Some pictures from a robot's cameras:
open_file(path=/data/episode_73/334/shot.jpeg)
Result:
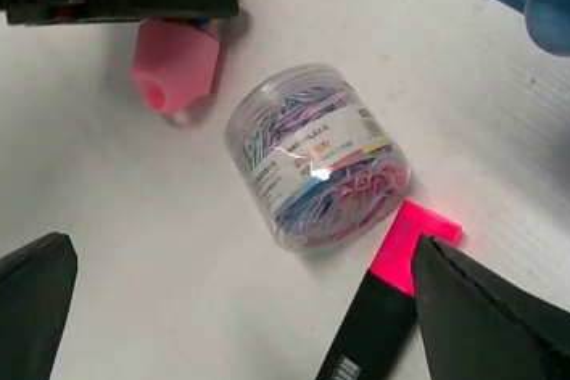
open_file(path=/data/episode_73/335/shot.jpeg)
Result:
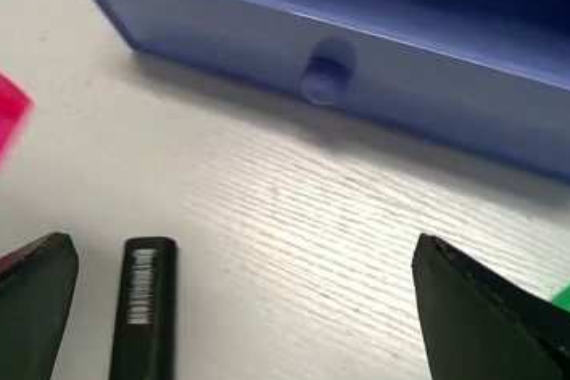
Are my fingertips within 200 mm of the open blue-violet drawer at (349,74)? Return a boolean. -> True
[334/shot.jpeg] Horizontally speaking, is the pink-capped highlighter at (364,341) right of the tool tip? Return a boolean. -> True
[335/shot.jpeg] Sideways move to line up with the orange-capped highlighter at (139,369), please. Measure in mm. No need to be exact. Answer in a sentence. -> Compared with the fingertips, the orange-capped highlighter at (139,369) sits off to the side by 46 mm to the left.
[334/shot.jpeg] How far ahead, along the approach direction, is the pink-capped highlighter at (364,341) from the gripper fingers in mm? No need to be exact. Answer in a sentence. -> The approach depth from the fingertips to the pink-capped highlighter at (364,341) is about 26 mm.
